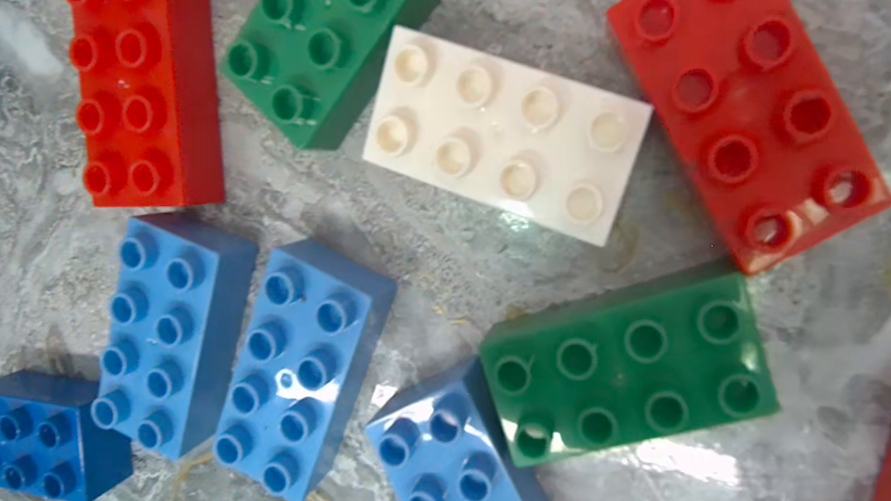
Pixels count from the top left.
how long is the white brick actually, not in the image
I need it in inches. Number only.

2.5

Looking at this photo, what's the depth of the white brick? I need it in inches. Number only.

5.1

